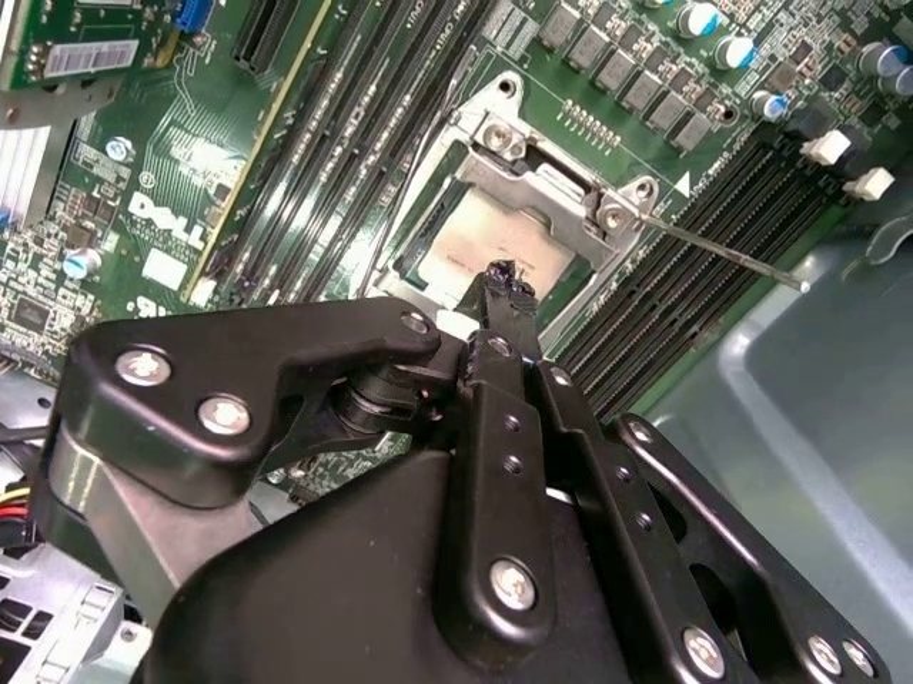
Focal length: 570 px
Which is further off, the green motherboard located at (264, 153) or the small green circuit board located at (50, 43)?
the green motherboard
